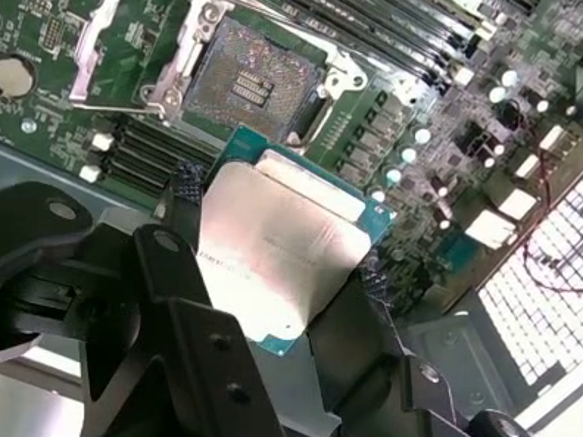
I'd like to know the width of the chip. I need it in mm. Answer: 56 millimetres.
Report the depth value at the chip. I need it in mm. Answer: 302 millimetres.
